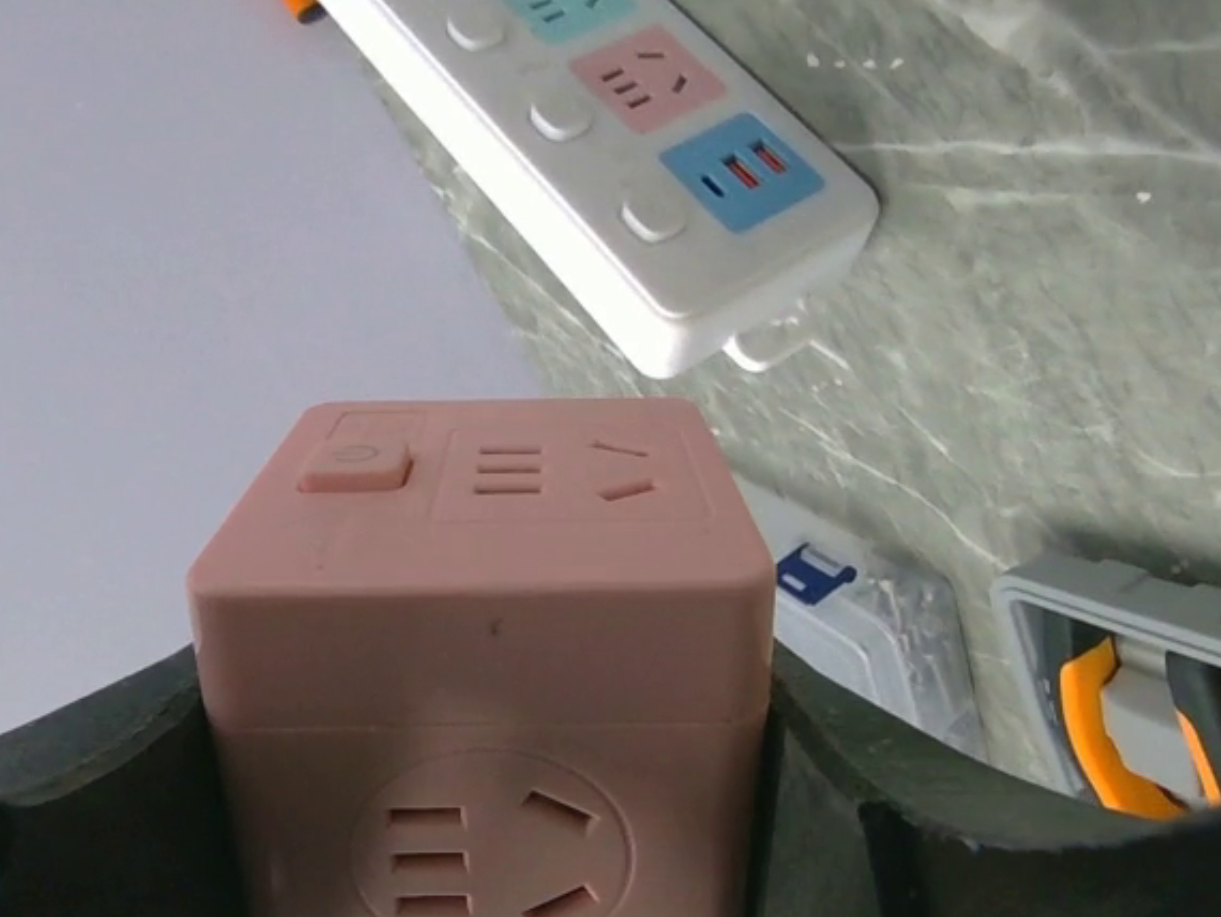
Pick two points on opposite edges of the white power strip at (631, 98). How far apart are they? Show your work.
Real size ≈ 8.1 cm
Opposite edges: (502, 211), (706, 34)
Size in pixels = √((706 - 502)² + (211 - 34)²) = 270 px
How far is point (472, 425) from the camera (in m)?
0.129
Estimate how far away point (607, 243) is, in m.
0.238
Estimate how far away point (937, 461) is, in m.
0.299
